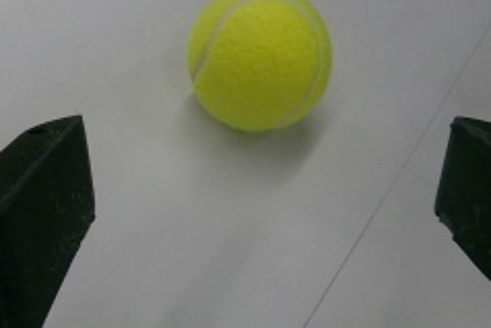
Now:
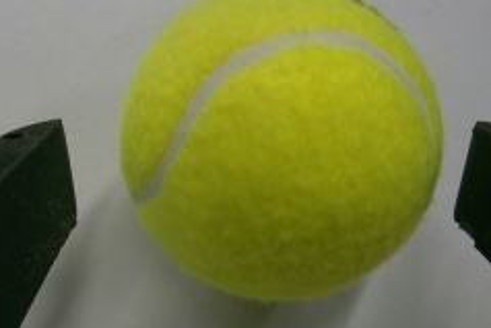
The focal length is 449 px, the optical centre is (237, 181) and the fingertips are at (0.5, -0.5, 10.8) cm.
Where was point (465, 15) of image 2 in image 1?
[383, 27]
